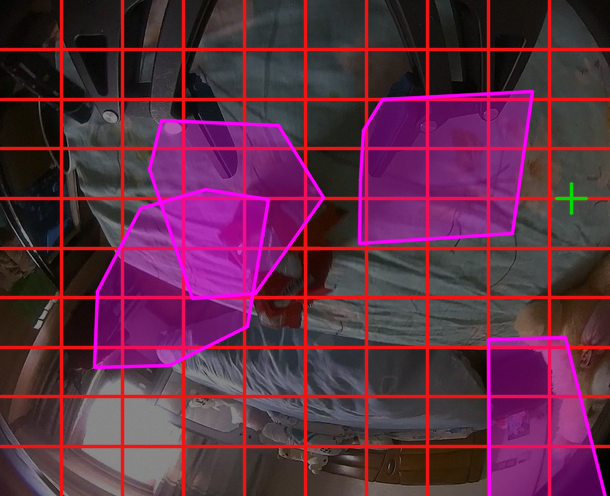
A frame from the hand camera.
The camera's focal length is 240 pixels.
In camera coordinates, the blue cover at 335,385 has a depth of 33 cm.
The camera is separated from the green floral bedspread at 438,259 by 16 cm.
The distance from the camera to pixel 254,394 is 50 cm.
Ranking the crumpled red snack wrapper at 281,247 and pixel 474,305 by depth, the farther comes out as pixel 474,305.
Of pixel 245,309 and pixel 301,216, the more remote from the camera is pixel 245,309.
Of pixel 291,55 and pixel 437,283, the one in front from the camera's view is pixel 291,55.
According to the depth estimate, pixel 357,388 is 31 cm from the camera.
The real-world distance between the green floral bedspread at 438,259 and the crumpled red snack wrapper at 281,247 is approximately 13 cm.
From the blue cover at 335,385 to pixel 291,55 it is 42 cm.
